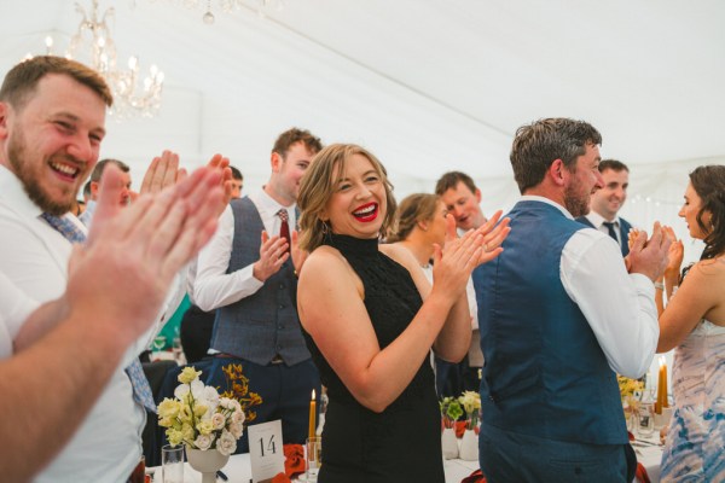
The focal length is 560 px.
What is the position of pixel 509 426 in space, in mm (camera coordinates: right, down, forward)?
(455, 575, 1741)

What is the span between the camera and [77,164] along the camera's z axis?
4.00 feet

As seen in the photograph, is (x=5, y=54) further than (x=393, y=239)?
Yes

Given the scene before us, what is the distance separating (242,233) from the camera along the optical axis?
2.64m

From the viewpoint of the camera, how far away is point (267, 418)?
2.53 m

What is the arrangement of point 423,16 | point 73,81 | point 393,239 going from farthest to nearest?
point 423,16 → point 393,239 → point 73,81

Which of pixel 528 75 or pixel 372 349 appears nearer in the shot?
pixel 372 349

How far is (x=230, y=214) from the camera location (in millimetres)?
2643

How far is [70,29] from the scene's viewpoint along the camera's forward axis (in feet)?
28.9

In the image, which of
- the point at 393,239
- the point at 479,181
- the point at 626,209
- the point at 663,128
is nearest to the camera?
the point at 393,239

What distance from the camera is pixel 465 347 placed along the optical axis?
1.68 m

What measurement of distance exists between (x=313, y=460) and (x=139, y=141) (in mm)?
9867

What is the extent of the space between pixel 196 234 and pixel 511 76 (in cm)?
537

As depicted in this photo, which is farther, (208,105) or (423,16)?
(208,105)

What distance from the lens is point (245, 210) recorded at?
2.67 meters

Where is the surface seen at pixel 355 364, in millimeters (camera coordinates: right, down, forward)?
(-16, 295, 1354)

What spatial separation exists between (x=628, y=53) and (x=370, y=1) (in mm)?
2189

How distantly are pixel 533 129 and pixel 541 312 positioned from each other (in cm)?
64

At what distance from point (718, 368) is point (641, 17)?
2.84 meters

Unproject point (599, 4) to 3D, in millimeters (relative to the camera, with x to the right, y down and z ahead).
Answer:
(1653, -1653, 3912)

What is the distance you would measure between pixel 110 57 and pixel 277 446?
16.0 feet

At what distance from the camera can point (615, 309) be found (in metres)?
1.54

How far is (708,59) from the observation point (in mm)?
4336
